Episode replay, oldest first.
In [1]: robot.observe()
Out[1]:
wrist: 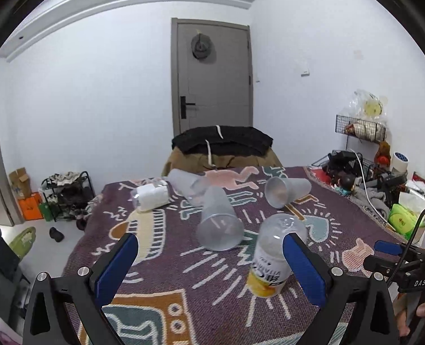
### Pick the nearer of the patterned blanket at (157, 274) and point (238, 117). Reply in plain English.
The patterned blanket at (157, 274).

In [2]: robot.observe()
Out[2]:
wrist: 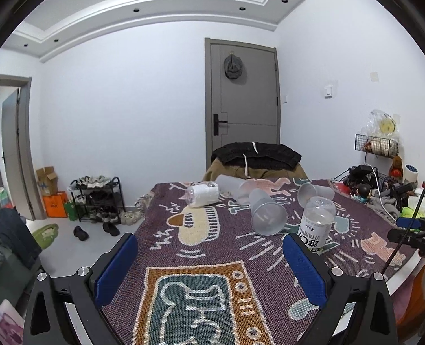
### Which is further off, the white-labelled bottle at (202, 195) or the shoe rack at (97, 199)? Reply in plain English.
The shoe rack, I'd say.

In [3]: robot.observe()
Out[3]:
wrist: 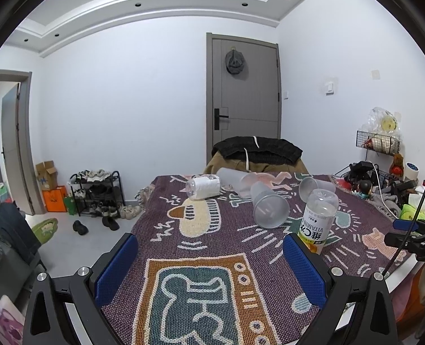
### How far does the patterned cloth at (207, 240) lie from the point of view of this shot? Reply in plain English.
It's about 34.8 cm away.

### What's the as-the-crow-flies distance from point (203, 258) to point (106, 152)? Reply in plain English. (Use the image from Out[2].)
~191.8 cm

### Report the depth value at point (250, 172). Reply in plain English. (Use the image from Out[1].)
Looks like 64.4 cm.

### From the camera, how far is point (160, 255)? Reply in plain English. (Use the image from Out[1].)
Roughly 30.1 cm.

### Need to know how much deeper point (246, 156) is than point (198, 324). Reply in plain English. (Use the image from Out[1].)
I'd say 64.6 cm.

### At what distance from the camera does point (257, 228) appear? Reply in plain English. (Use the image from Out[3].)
About 39.3 cm.

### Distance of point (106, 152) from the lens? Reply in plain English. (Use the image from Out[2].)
I'd say 174.9 cm.

